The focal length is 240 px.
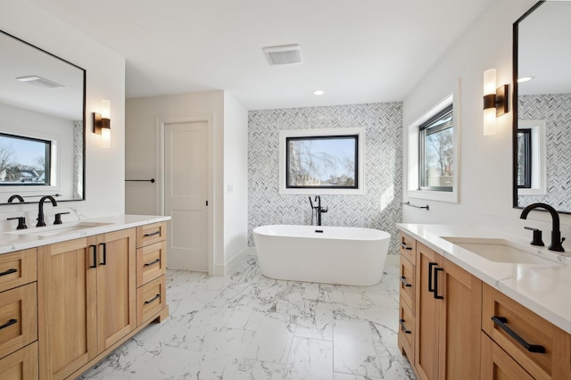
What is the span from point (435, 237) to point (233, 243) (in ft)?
9.10

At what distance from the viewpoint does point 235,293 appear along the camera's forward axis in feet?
8.94

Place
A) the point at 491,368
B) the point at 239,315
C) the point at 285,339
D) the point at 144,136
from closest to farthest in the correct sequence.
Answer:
the point at 491,368, the point at 285,339, the point at 239,315, the point at 144,136

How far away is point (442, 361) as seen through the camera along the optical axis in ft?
3.65

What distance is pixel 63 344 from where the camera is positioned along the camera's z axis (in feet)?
4.35

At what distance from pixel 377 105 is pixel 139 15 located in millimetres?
3147

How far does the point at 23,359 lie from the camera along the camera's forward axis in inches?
44.9

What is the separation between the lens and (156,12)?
5.79ft

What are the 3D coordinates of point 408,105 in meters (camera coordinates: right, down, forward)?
(1.72, -1.18, 3.41)

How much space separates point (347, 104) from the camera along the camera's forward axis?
3.81 meters

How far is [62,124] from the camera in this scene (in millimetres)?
1850

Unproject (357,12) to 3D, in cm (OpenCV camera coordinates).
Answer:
(52, -128, 175)

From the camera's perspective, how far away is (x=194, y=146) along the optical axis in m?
3.38

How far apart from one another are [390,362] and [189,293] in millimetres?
2073

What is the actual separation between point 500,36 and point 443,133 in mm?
1197

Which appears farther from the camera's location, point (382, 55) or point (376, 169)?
point (376, 169)

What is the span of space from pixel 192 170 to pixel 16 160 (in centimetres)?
187

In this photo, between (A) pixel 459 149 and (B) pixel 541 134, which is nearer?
(B) pixel 541 134

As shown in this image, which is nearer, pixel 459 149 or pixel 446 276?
pixel 446 276

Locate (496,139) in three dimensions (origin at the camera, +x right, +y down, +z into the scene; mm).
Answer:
(1375, -329, 1589)

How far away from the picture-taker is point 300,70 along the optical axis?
265 cm

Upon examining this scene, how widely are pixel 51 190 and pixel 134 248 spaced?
0.72 meters

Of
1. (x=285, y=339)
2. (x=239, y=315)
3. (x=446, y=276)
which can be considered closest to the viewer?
(x=446, y=276)
